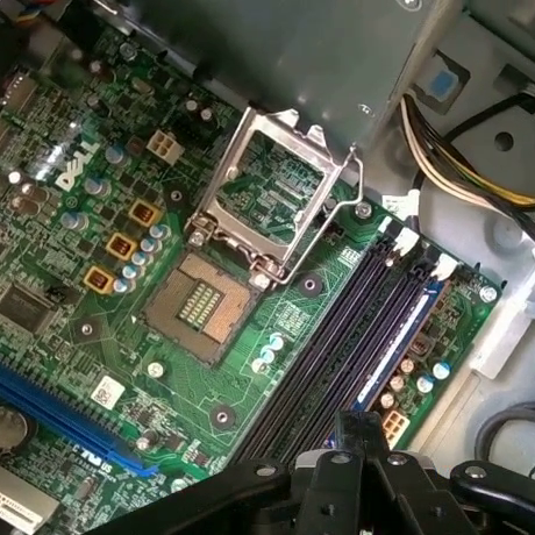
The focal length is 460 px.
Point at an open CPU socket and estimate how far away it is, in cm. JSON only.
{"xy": [205, 305], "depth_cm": 21.4}
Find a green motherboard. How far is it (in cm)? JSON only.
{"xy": [93, 175], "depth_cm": 21.1}
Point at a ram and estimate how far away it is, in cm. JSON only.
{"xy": [402, 335], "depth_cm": 19.2}
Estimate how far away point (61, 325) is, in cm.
21.2
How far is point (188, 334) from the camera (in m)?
0.212
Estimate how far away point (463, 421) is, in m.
0.236
